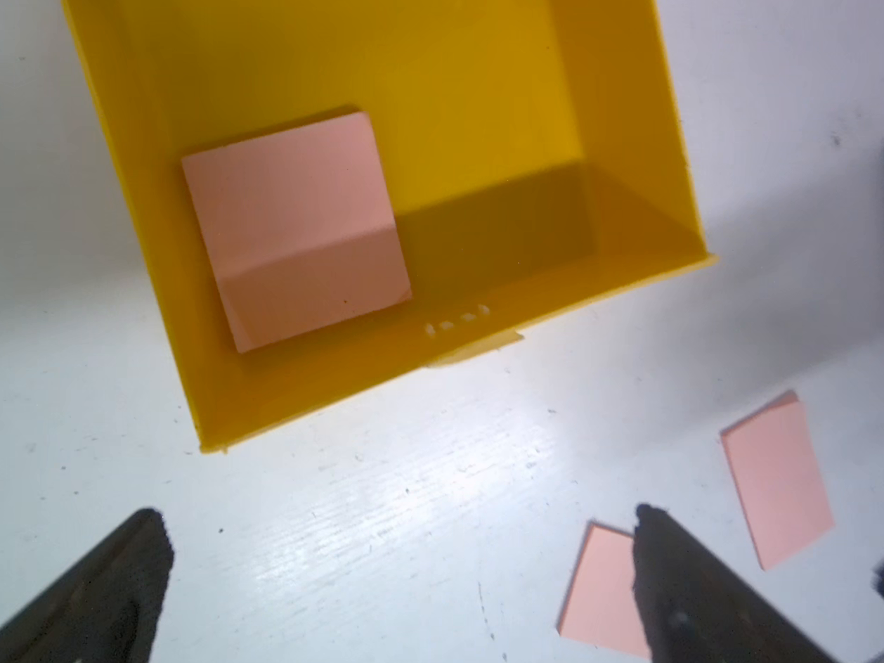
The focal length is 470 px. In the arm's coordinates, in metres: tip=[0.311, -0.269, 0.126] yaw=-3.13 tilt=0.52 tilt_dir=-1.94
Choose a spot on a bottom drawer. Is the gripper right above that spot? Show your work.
Bottom drawer: at (657, 141)
Spot straight below the gripper: (357, 390)
Error right in the picture: about 0.112 m
Error up in the picture: about 0.097 m
Picture right, in the arm's axes = (cos(yaw), sin(yaw)) = (cos(-3.13), sin(-3.13)) = (-1.000, -0.012)
Picture up, in the arm's axes = (-sin(yaw), cos(yaw)) = (0.012, -1.000)
Move = error right * picture right + error up * picture up = 0.112 * (-1.000, -0.012) + 0.097 * (0.012, -1.000) = (-0.111, -0.098) m
New position = tip + move = (0.311, -0.269) + (-0.111, -0.098) = (0.200, -0.367) m
Length of the move = sqrt((-0.111)^2 + (-0.098)^2) = 0.148 m
Lined up (within 0.02 m)? 0.148 >= 0.02, so no
